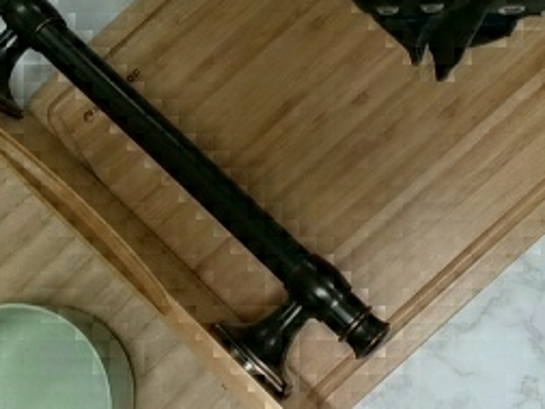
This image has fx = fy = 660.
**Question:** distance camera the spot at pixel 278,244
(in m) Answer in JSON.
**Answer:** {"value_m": 0.358}

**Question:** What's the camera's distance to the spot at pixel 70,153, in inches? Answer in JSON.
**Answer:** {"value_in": 17.4}

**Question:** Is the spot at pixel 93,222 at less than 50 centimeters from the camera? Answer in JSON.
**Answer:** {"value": true}

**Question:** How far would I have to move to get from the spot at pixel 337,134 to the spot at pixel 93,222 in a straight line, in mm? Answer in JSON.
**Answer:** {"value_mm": 168}

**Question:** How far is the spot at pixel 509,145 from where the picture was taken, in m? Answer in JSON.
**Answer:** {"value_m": 0.421}

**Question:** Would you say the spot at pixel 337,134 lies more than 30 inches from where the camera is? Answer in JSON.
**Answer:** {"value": false}

